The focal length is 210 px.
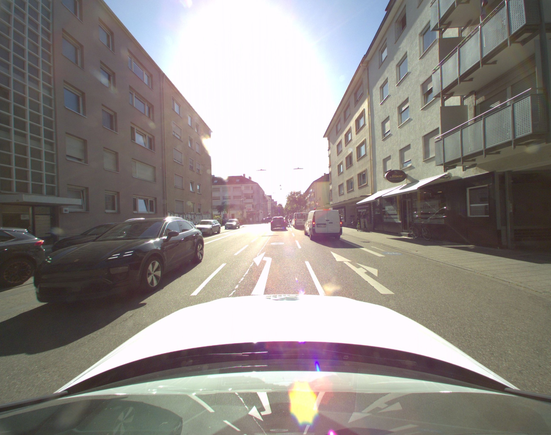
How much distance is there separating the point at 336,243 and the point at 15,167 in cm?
1520

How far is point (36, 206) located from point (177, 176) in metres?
13.5

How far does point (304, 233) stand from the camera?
1797 centimetres

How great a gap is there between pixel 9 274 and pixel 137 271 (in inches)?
165

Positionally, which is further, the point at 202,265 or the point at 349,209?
the point at 349,209

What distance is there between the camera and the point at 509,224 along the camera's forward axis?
7386 millimetres

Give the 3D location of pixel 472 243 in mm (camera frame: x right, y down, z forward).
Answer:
(7981, 1132, 8515)

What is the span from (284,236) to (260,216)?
182 ft

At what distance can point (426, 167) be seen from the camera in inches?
435

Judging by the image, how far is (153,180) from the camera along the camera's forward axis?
18.5 metres

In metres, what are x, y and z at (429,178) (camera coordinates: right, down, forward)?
(7.52, -1.85, 10.31)

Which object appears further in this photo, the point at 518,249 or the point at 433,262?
the point at 518,249

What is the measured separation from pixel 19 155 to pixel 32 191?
1.61 metres

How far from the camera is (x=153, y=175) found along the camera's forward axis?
18.5 m

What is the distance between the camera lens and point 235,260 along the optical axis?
7206mm

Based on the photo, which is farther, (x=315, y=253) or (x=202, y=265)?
(x=315, y=253)

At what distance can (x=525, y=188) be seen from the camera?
27.7 feet

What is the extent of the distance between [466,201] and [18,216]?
70.1ft

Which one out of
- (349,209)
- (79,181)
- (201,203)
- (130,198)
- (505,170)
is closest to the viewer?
(505,170)

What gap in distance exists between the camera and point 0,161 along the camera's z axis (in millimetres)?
8361

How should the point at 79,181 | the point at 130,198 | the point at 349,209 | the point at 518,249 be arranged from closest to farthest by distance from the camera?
the point at 518,249, the point at 79,181, the point at 130,198, the point at 349,209

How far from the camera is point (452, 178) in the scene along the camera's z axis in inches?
371

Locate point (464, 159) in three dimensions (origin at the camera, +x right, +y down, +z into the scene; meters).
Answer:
(6.53, -1.97, 7.27)
